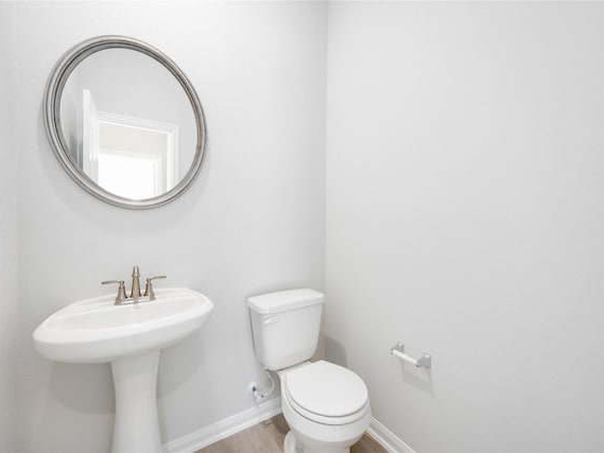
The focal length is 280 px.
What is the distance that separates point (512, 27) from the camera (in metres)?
0.91

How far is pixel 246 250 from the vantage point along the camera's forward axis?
1534 millimetres

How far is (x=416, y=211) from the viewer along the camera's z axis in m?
1.25

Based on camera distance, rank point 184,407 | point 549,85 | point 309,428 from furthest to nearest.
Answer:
1. point 184,407
2. point 309,428
3. point 549,85

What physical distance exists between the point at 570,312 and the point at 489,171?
0.51 m

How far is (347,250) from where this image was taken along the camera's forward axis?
164cm

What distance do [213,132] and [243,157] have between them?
19 cm

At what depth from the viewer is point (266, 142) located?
158cm

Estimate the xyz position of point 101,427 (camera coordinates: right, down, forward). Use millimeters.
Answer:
(-854, 856, 1206)

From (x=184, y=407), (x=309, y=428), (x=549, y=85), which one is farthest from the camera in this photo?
(x=184, y=407)

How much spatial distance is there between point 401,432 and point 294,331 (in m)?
0.71

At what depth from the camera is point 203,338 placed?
1.42 metres

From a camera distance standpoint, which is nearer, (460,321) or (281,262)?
(460,321)

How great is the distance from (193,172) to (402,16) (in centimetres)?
123

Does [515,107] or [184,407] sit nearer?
[515,107]

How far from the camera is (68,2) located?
1.11 meters

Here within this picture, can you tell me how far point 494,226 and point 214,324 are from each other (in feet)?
4.39

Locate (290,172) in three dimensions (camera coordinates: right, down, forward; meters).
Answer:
(-0.07, -0.33, 1.66)

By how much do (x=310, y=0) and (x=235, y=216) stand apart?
141 centimetres

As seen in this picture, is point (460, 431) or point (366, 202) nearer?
point (460, 431)

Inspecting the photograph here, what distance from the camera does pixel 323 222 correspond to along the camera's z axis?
1814mm

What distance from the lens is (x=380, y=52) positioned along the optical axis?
1.40 m

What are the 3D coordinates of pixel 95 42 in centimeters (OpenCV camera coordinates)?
(-84, -75, 115)
